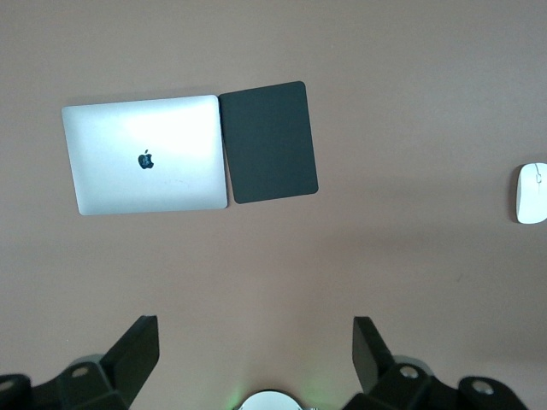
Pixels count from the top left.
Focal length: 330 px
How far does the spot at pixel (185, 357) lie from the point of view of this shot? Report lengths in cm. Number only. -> 71.5
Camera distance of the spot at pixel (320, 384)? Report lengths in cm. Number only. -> 71.2
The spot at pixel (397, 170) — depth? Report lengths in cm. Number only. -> 62.1
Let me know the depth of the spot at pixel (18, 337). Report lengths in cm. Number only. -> 72.6
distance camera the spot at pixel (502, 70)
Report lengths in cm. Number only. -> 58.1
